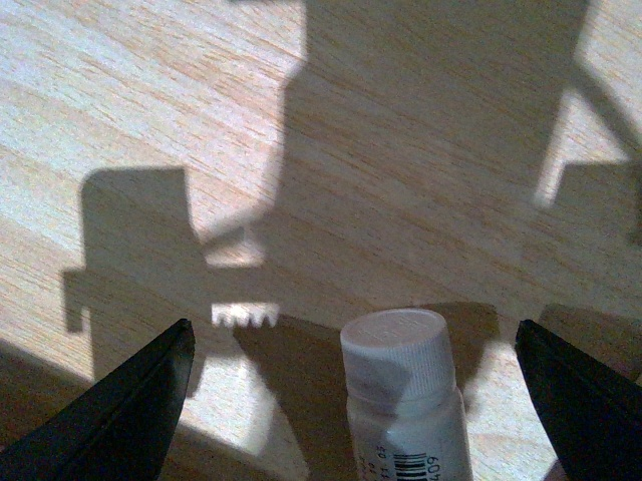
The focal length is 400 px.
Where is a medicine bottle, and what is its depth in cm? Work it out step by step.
Position in the image: (406, 420)
Endpoints: (347, 405), (459, 391)
Apparent size = √((459 − 347)² + (405 − 391)²) = 113 px
Actual size ≈ 2.9 cm
Depth = focal length × actual size / apparent size = 400 × 2.9 / 113 = 10.3 cm
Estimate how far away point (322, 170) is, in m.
0.115
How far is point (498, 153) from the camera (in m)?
0.115
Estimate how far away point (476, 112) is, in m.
0.113
